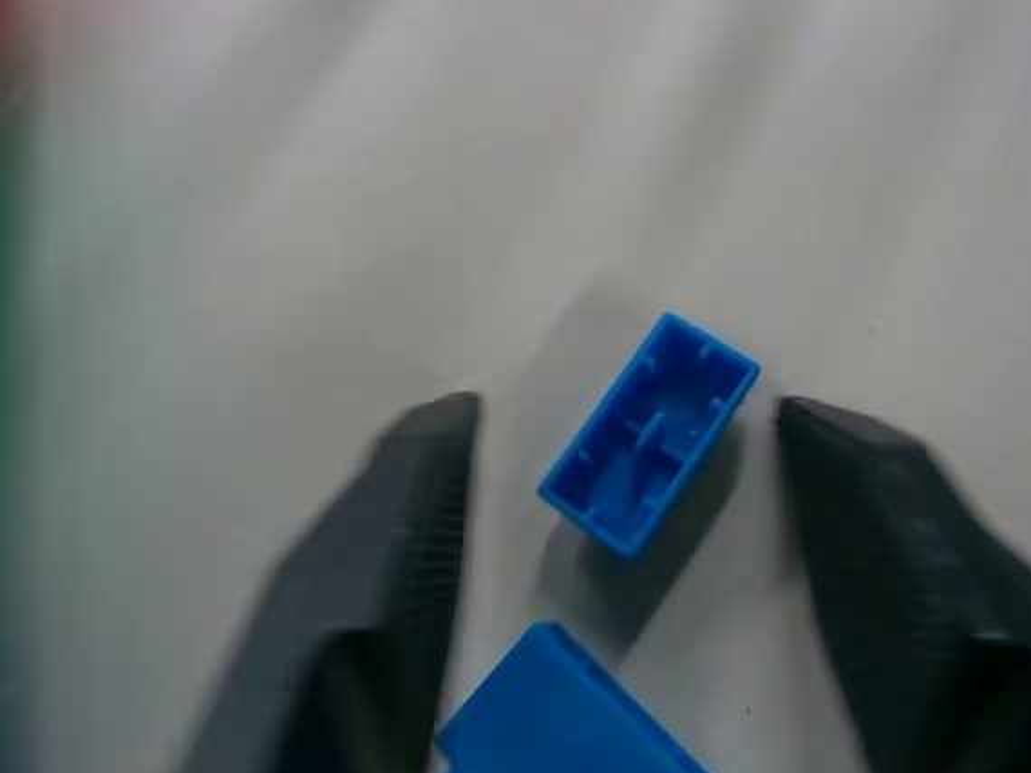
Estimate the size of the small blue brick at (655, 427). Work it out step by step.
Actual span ≈ 3.3 cm
Endpoints: (584, 528), (718, 341)
Apparent span = √((718 - 584)² + (528 - 341)²) = 230 px
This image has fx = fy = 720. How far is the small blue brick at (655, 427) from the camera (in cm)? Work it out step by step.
Depth = focal length · actual span / apparent span = 720 · 3.3 / 230 = 10.3 cm
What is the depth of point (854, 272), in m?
0.115
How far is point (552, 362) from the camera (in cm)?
12.0
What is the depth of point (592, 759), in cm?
9.1
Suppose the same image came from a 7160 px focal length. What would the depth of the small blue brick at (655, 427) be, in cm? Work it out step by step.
Depth = focal length · actual span / apparent span = 7160 · 3.3 / 230 = 102.7 cm
